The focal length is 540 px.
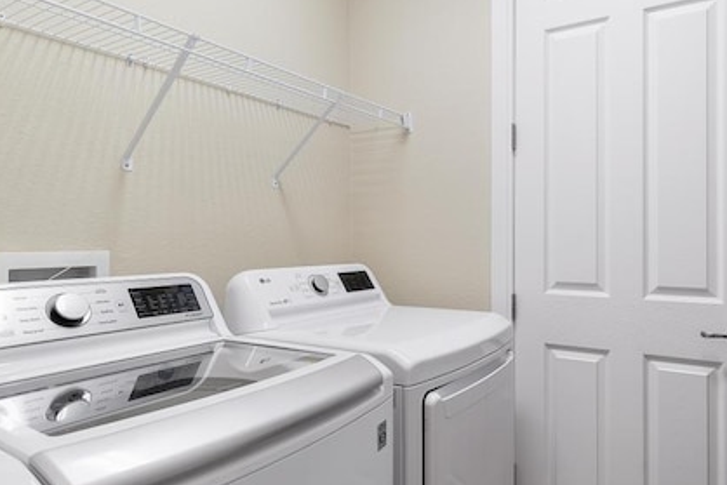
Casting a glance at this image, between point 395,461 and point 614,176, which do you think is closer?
point 395,461

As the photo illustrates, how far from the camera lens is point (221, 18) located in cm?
185

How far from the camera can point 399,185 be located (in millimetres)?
2242

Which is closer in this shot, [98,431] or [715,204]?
[98,431]

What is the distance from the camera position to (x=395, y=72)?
88.8 inches

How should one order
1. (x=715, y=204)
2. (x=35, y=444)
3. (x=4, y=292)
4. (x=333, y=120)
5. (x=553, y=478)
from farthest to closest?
1. (x=333, y=120)
2. (x=553, y=478)
3. (x=715, y=204)
4. (x=4, y=292)
5. (x=35, y=444)

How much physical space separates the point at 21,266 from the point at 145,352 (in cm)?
39

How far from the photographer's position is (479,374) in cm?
142

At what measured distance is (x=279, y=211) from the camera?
206 centimetres

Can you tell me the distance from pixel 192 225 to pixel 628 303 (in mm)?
1438

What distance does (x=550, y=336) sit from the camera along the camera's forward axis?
1876 millimetres

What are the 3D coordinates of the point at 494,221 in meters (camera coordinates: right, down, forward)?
(0.50, -0.08, 1.98)

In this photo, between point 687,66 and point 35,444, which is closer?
point 35,444

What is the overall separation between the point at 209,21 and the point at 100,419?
4.51 ft

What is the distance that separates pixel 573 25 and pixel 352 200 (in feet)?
3.67

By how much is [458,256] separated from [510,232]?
0.23 m

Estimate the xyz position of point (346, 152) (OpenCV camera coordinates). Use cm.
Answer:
(-6, -39, 238)

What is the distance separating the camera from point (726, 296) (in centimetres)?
154

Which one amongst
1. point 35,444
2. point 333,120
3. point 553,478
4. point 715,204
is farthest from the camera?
point 333,120

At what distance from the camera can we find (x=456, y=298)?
2.08m

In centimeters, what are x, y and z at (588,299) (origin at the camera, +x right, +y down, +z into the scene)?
(78, 20, 179)

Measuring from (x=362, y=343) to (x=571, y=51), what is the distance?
4.21 feet

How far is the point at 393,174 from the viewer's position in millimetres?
2258
